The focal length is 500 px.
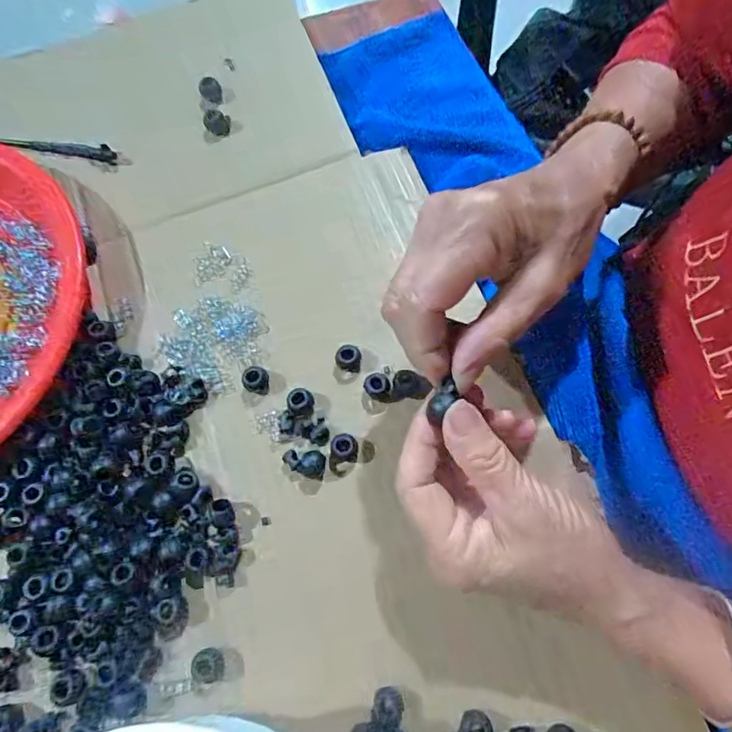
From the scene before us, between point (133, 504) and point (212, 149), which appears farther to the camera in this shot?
point (212, 149)

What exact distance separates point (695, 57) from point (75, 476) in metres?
0.409

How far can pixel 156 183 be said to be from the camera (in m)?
0.367

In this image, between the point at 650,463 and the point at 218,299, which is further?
the point at 218,299

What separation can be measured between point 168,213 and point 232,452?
175 mm

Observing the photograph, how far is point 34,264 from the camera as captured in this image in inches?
13.05

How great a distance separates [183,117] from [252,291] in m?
0.152

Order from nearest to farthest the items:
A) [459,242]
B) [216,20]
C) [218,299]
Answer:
[459,242], [218,299], [216,20]

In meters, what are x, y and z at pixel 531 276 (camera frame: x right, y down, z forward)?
(0.068, -0.037, 0.206)

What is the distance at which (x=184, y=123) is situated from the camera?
14.72 inches

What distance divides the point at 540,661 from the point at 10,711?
0.265 m

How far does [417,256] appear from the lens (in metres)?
0.214

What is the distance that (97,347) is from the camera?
31.2 centimetres

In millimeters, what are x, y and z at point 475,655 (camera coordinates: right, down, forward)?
(56, 149, 257)

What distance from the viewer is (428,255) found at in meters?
0.207

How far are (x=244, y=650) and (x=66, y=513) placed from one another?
12.2 centimetres

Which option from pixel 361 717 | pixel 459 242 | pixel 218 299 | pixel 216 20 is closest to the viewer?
pixel 459 242

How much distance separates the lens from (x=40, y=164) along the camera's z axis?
35.9 centimetres

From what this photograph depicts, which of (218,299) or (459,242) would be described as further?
(218,299)

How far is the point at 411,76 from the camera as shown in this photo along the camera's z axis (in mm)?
416

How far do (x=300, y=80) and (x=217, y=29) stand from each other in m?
0.067

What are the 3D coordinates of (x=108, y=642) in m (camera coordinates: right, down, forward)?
(-0.131, 0.141, 0.260)

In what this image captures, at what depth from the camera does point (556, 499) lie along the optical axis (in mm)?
214
